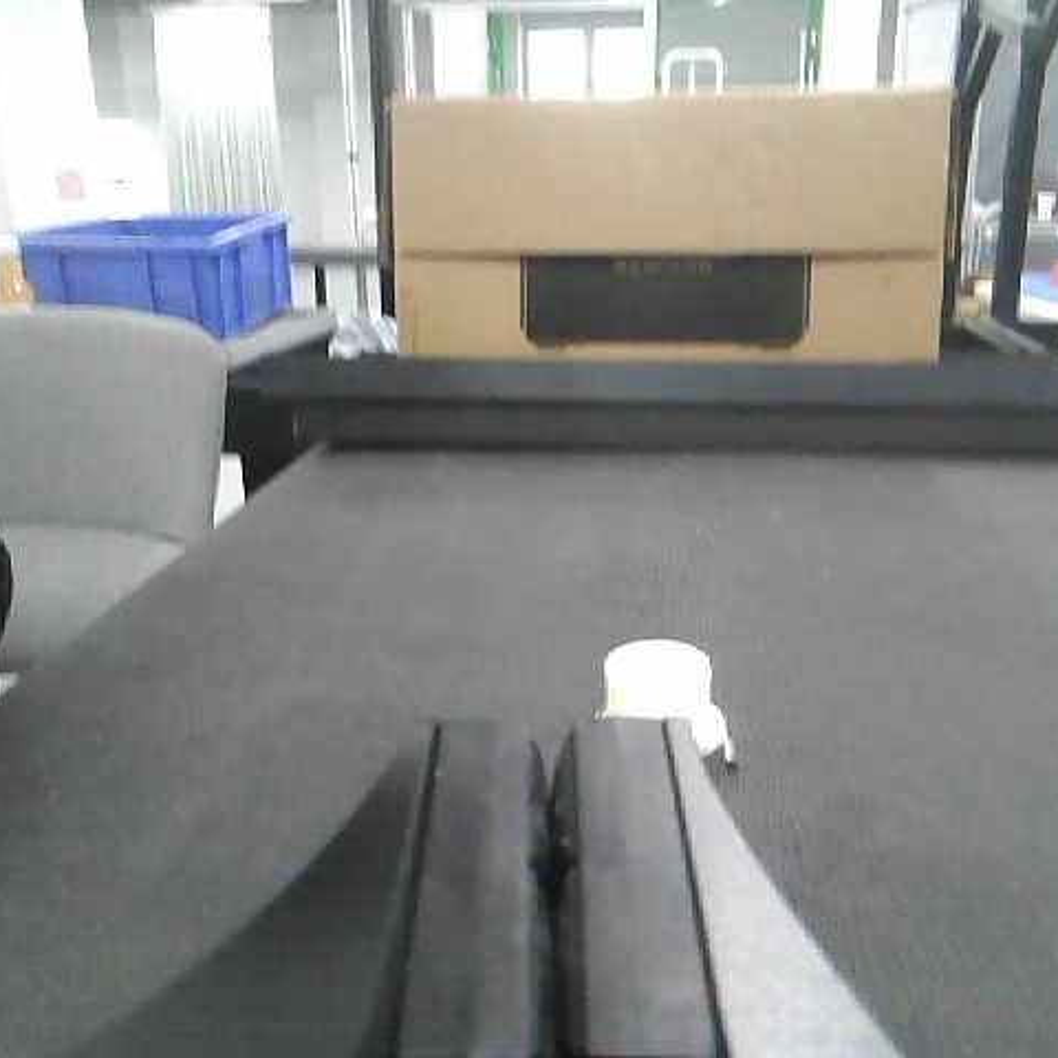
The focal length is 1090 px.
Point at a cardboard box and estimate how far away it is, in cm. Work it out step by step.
Position in the image: (759, 225)
Edge pixels: (395, 225), (944, 225)
Apparent span = 944 - 395 = 549 px
Actual span ≈ 43.8 cm
Depth = focal length * actual span / apparent span = 1090 * 43.8 / 549 = 87.0 cm
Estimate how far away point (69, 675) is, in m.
0.53
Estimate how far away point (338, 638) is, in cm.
56.5
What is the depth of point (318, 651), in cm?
55.0
